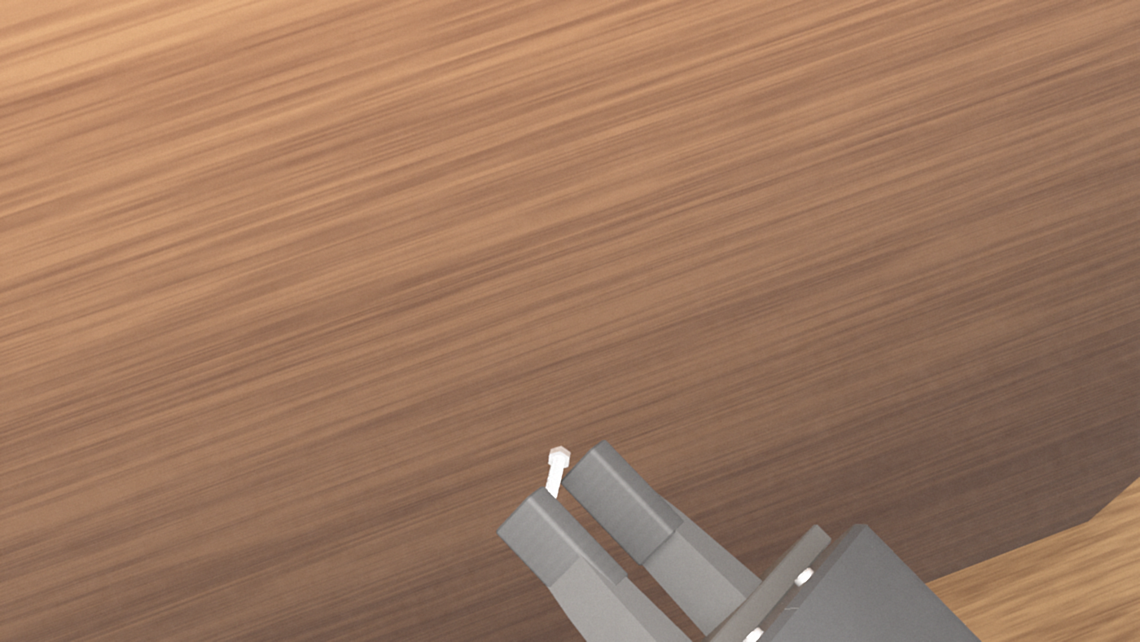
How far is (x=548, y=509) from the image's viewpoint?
40.6 cm

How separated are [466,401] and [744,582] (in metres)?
0.219

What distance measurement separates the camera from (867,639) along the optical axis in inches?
16.05

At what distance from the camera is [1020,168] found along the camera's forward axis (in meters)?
0.626

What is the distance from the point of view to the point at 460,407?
640mm

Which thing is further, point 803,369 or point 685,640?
point 803,369

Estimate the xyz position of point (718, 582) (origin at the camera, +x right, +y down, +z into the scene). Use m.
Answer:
(0.035, 0.061, 0.430)

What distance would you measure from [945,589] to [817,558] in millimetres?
1124

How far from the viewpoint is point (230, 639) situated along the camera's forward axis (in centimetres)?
82.4

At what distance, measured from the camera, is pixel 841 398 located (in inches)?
32.81

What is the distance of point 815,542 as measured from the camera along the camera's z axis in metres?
0.459

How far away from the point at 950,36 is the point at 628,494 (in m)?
0.162

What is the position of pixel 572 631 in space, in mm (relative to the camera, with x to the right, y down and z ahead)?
(1, 190, 1128)

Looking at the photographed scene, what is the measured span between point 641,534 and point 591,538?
0.091 ft

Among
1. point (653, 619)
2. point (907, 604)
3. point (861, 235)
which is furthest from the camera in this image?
point (861, 235)

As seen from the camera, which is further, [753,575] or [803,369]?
[803,369]

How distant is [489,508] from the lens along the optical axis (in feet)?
2.564
